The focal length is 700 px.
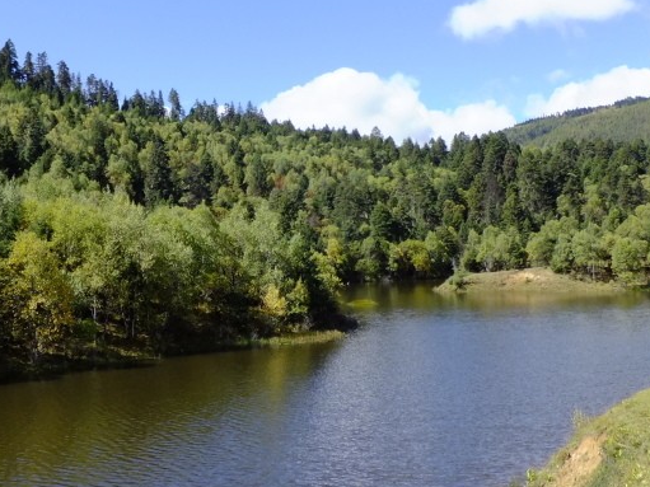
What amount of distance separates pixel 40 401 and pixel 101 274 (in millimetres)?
20219

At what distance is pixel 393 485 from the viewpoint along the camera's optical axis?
37.6 metres

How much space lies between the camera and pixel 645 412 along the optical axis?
118ft

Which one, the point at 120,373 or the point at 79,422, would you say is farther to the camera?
the point at 120,373

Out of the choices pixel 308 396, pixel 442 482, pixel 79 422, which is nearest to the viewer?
pixel 442 482

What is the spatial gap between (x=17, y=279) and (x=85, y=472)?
32.9 metres

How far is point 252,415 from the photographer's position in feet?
175

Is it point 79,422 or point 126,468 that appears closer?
point 126,468

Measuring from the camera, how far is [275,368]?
244 feet

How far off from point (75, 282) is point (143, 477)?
39363 millimetres

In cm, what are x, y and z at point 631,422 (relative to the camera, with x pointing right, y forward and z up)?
(1402, 3480, -821)

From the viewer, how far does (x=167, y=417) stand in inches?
2047

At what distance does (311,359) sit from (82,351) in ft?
82.5

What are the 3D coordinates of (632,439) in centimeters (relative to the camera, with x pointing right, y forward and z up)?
(1312, 3250, -837)

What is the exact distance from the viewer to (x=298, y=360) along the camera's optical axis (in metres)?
79.3

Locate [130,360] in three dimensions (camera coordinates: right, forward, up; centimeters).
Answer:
(-2157, 7628, -1274)

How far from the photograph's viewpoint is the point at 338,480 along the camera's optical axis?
1522 inches

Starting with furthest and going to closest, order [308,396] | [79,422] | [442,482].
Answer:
1. [308,396]
2. [79,422]
3. [442,482]

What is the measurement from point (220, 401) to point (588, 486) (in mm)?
33537

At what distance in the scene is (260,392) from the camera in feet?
202

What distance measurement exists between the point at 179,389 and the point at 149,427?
42.6ft

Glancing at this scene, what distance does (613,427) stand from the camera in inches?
1352
